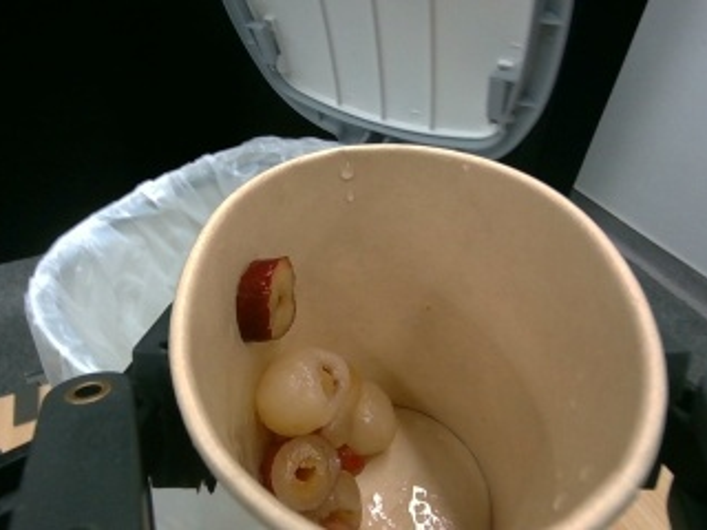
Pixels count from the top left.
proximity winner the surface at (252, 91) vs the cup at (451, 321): The cup at (451, 321).
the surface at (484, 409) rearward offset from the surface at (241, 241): 4.3 cm.
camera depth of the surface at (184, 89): 125.7 cm.
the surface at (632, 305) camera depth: 7.5 cm.
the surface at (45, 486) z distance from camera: 5.1 cm.
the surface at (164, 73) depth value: 121.8 cm.
